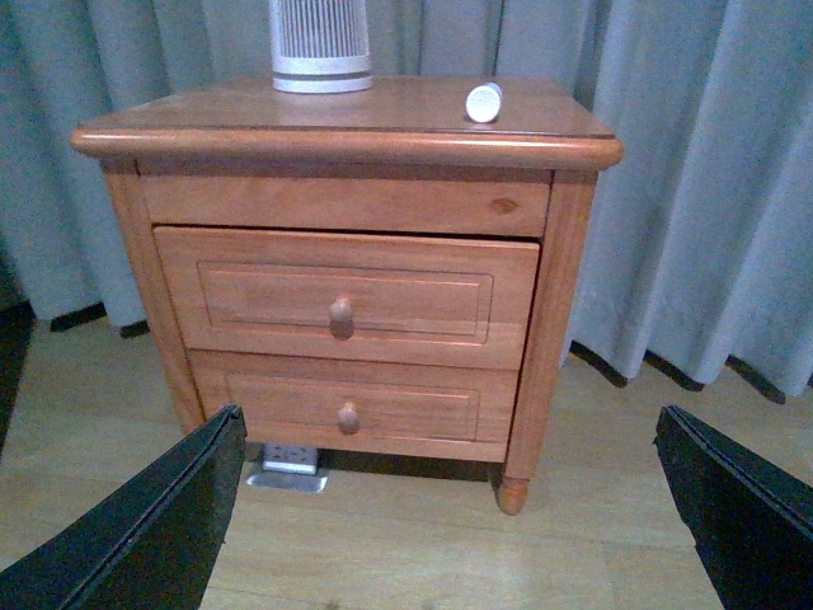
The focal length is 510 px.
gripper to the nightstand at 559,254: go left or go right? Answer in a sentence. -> Compared with the jaws, the nightstand at 559,254 is off to the right.
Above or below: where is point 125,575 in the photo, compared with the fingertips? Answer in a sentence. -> Point 125,575 appears below the fingertips in the photo.
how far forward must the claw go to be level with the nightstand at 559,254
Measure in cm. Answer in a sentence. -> Moving straight along its axis, the tool tip reaches the level of the nightstand at 559,254 after 35.5 centimetres.
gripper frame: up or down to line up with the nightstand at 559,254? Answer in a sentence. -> For pointing at the nightstand at 559,254, the required vertical shift in gripper coordinates is down.
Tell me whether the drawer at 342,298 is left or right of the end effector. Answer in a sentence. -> To grasp the drawer at 342,298, the jaws have to slide left.
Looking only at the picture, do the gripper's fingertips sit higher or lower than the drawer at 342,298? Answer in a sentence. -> The gripper's fingertips are lower in the picture.
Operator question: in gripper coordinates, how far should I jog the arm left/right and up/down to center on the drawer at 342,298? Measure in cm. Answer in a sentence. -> The in-plane displacement from the gripper axis to the drawer at 342,298 amounts to 7.4 centimetres left and 17.4 centimetres down.
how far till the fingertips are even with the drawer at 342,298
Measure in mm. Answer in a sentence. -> For the fingertips to be even with the drawer at 342,298, the arm must advance 371 millimetres.
